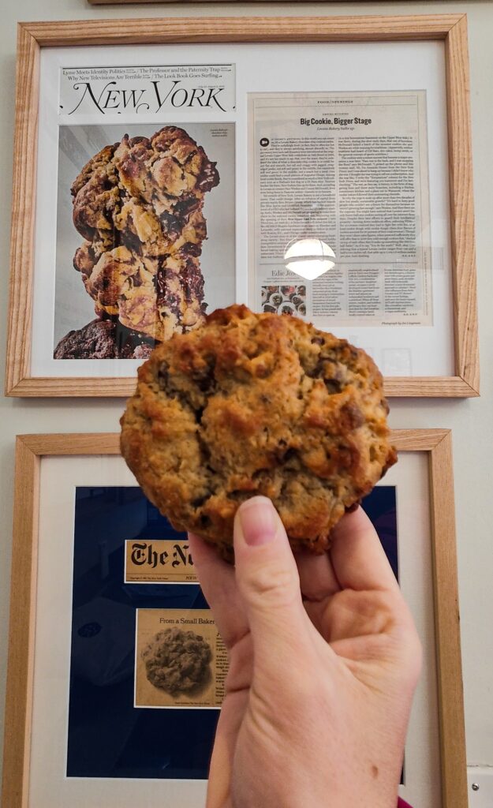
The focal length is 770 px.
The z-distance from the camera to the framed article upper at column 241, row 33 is 30.5 inches.
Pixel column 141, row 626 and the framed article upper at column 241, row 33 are 23.6 inches apart.
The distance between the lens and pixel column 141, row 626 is 29.3 inches.
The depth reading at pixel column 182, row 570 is 29.3 inches.
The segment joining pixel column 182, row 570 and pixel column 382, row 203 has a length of 16.4 inches.
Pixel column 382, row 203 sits 30.5 inches from the camera.
